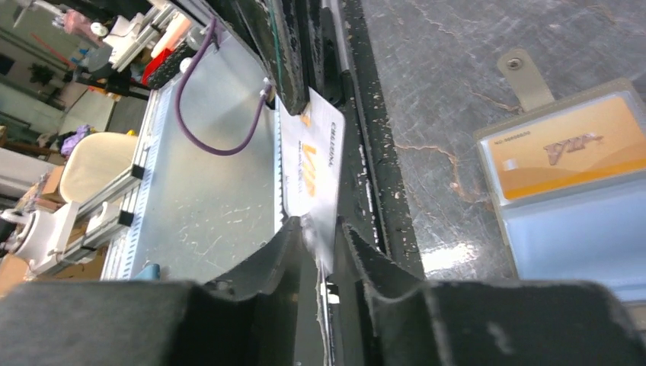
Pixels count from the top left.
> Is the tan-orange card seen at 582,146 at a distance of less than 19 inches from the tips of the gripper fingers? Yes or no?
Yes
